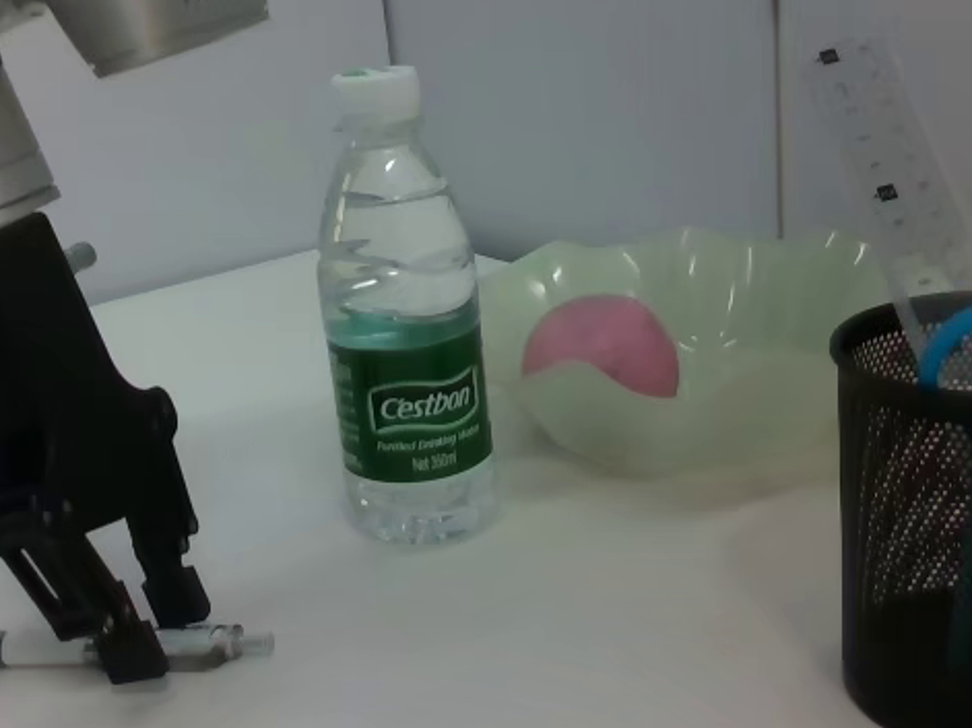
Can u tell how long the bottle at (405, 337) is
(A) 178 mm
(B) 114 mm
(A)
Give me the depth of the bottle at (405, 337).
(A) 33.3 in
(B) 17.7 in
(B)
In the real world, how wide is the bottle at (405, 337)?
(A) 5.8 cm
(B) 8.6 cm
(A)
